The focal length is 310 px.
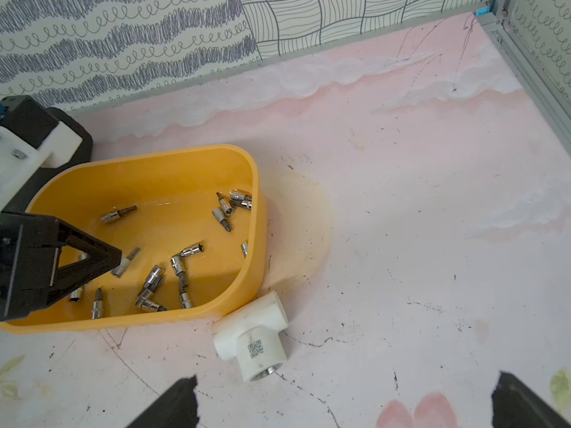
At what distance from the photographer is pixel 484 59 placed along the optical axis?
15.04 inches

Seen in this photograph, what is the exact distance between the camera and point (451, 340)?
0.254 meters

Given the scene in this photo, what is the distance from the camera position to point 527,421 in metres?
0.065

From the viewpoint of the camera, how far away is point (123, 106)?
0.528 m

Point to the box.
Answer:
[191,155]

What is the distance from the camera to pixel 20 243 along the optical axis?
0.813 ft

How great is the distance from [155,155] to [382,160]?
0.815 ft

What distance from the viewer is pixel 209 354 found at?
0.314 m

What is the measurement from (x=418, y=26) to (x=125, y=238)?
0.481 m

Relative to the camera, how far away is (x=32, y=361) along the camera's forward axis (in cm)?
36.6

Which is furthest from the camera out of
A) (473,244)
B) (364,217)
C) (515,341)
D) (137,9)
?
(137,9)

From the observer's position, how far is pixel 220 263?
1.152ft

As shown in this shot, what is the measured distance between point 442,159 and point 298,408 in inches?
11.05

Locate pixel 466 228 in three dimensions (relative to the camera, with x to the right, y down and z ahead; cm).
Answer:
(18.7, 1.4, 29.2)

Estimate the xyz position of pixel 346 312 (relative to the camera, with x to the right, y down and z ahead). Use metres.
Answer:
(0.060, 0.088, 0.292)

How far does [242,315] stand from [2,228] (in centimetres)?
17.3

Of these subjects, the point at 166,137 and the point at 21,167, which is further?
the point at 166,137

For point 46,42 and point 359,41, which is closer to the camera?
point 359,41
